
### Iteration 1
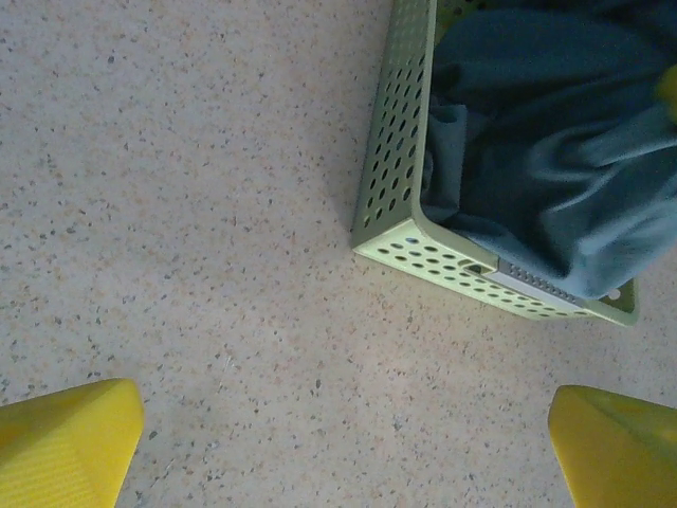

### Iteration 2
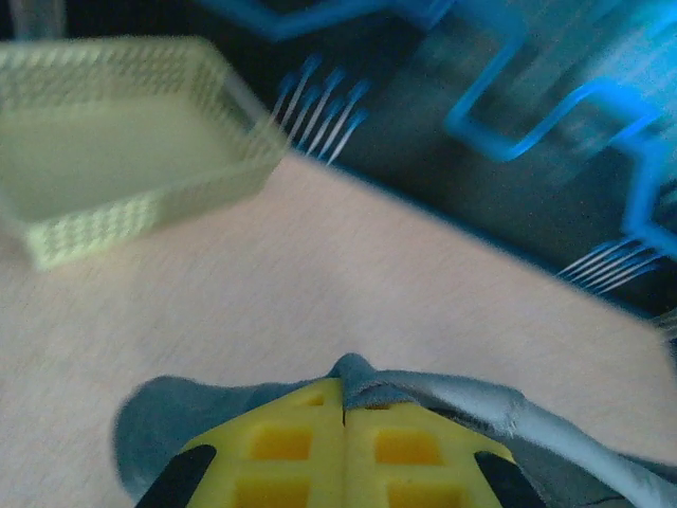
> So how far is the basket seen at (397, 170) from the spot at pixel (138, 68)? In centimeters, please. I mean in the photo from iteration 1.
17
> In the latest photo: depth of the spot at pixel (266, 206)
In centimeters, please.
55

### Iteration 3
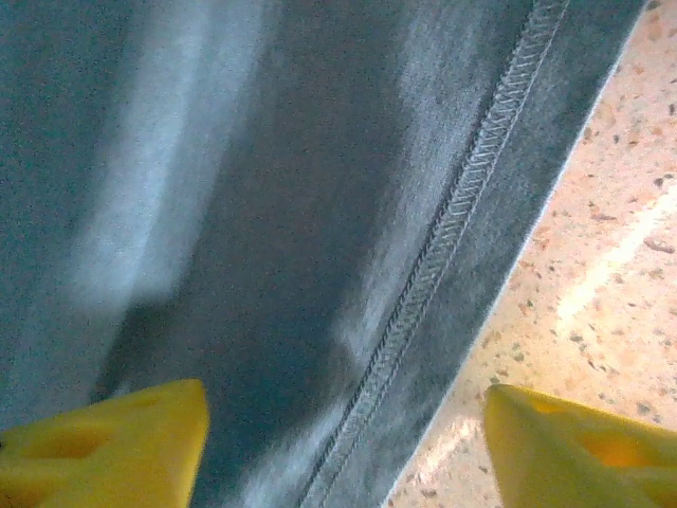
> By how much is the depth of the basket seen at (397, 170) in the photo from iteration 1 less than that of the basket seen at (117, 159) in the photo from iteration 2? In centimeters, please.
24
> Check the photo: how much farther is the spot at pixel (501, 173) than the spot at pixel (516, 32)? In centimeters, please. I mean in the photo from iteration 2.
15

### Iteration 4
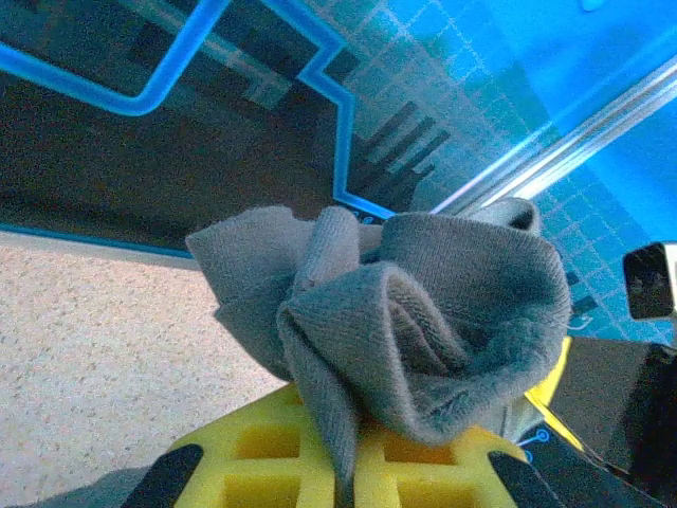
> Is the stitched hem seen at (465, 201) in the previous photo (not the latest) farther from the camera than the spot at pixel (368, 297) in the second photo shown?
No.
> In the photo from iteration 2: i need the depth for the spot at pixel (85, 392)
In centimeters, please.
35
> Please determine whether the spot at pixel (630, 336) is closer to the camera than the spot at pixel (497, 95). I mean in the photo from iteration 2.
No.
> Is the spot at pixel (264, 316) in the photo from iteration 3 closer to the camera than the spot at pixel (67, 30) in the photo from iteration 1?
Yes.
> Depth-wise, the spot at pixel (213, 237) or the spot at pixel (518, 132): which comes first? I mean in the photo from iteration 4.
spot at pixel (213, 237)
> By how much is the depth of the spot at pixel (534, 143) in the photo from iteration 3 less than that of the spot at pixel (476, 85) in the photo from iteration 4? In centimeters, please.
37
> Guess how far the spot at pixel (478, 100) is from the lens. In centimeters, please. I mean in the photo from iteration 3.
9
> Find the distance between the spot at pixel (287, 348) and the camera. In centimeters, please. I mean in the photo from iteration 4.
7
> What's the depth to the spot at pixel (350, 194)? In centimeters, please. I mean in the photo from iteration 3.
10
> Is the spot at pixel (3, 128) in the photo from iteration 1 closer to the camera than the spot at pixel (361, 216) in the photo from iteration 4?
Yes.
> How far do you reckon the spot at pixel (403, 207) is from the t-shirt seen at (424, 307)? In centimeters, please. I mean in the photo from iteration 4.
57
